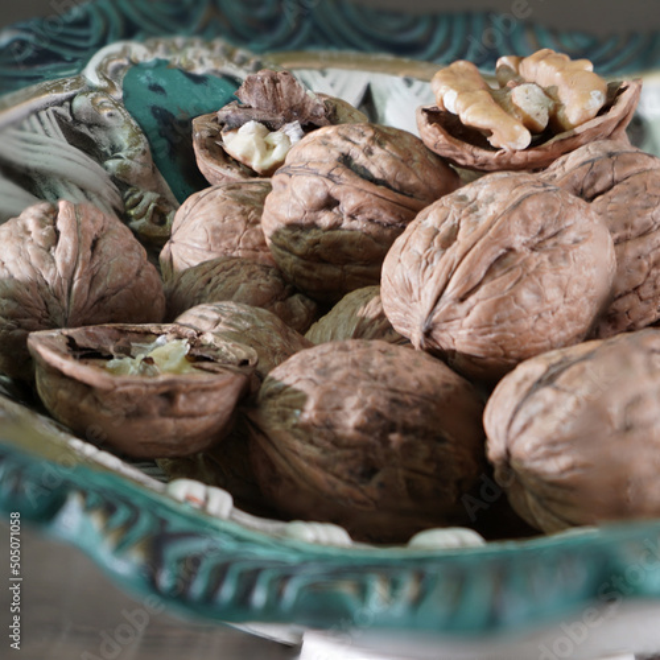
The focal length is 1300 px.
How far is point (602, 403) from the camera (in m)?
0.198
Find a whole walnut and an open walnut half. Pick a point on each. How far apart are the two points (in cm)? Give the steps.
Whole walnut: pixel (368, 440), depth ≈ 21.2 cm
Open walnut half: pixel (141, 384), depth ≈ 20.6 cm
Gap in the image plane ≈ 3.7 cm
Depth gap = 21.2 - 20.6 = 0.6 cm
Distance = √(gap in the image plane² + depth gap²) = √(3.7² + 0.6²) = 3.7 cm
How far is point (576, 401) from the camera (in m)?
0.200
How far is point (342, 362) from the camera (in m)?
0.220
